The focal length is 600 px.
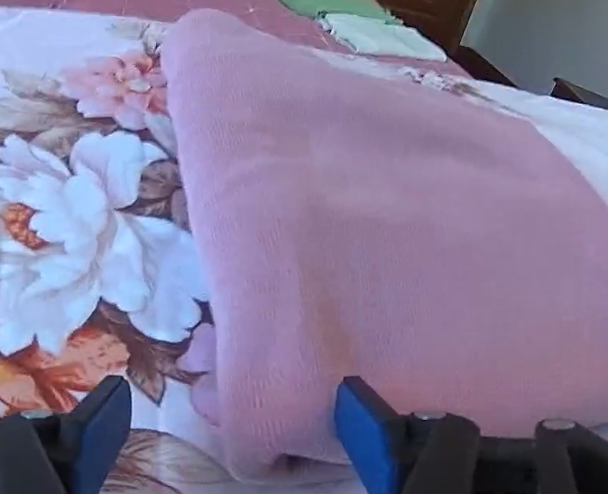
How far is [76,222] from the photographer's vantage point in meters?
0.226

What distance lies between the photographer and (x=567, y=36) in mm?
2573

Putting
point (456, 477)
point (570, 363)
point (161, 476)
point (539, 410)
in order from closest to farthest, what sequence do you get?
point (456, 477), point (161, 476), point (539, 410), point (570, 363)

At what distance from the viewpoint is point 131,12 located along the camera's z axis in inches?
42.31

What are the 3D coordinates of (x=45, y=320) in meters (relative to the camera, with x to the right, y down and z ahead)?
(-0.086, 0.025, 0.185)

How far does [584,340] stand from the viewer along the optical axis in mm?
216

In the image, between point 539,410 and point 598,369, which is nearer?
point 539,410

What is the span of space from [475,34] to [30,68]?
3.316 m

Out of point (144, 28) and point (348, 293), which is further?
point (144, 28)

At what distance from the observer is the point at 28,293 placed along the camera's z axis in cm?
19.1

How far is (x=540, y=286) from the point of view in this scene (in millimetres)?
231

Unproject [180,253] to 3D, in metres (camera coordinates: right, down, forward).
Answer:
(-0.049, 0.003, 0.232)

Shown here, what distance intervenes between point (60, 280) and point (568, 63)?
290.6cm

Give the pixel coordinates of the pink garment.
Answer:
[411,219]

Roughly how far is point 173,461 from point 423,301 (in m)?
0.098

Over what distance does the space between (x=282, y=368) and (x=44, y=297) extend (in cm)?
8.9

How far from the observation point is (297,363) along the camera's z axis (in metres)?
0.167

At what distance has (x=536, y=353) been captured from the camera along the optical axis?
0.202 meters
